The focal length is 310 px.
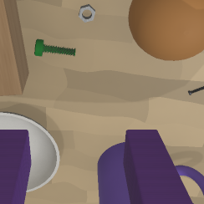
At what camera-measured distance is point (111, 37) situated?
0.274m

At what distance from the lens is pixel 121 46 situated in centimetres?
28.0

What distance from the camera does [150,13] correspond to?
8.17 inches

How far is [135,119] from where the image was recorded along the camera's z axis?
0.328 m
